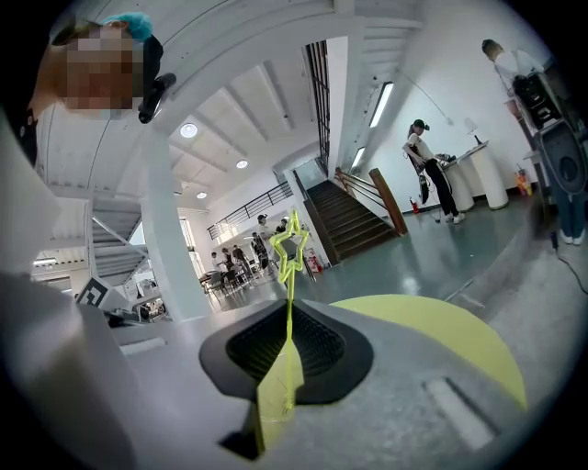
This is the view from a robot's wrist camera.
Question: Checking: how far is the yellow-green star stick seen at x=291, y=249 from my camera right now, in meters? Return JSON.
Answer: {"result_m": 2.04}

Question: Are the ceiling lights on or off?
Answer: On

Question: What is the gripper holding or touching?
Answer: A yellow-green star stick

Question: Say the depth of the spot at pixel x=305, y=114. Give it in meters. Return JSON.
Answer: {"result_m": 5.49}

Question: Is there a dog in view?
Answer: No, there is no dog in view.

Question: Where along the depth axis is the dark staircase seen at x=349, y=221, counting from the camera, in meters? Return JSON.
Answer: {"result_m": 2.93}

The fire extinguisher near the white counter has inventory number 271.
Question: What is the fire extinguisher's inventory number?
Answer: The fire extinguisher's inventory number is 271.

